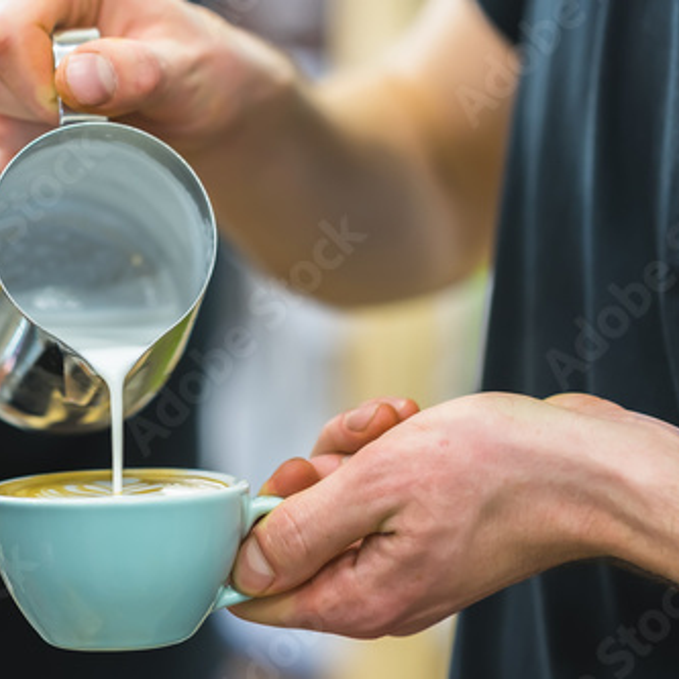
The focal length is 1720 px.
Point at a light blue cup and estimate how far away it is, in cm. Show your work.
Position in the image: (121, 561)
Edges: (1, 569), (280, 500)
Span in the image = sqrt((280 - 1)**2 + (569 - 500)**2) = 287 px
Physical span ~ 9.8 cm
Distance = focal length * physical span / span in the image = 1720 * 9.8 / 287 = 58.7 cm
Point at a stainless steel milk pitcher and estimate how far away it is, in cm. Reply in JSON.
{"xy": [72, 262], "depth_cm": 68.4}
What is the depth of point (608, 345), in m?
0.731
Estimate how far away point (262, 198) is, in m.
0.873
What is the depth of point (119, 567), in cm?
58.1
